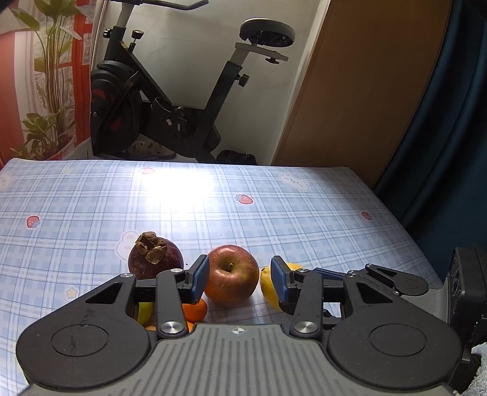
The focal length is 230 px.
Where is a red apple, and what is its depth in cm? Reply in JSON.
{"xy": [234, 270], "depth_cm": 22.1}
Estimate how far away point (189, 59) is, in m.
1.01
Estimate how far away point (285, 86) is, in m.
1.02
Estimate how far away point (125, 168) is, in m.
0.38
